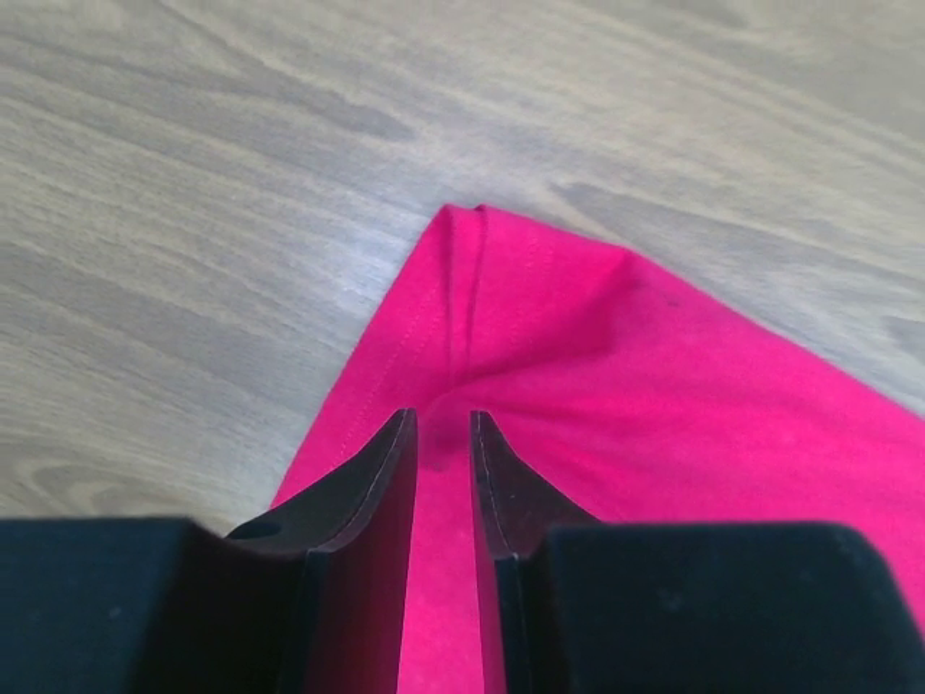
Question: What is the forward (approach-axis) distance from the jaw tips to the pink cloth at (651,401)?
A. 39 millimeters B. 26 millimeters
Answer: B

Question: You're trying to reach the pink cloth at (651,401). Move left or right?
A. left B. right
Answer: B

